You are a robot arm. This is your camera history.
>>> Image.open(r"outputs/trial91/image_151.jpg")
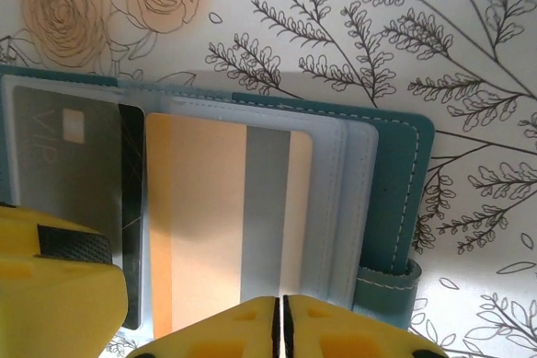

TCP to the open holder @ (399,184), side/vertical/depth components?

1.3 in right, 1.1 in up and 0.7 in forward to reach the open holder @ (399,184).

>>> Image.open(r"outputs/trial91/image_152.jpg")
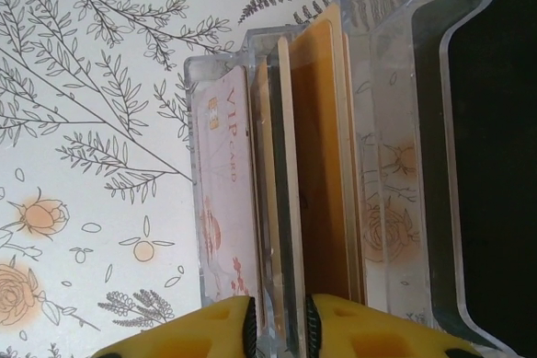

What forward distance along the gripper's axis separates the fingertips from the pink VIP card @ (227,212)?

1.3 in forward.

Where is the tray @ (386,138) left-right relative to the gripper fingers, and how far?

2.0 in right.

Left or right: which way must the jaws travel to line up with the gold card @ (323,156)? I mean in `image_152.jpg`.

right

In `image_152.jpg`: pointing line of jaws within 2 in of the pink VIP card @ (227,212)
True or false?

True

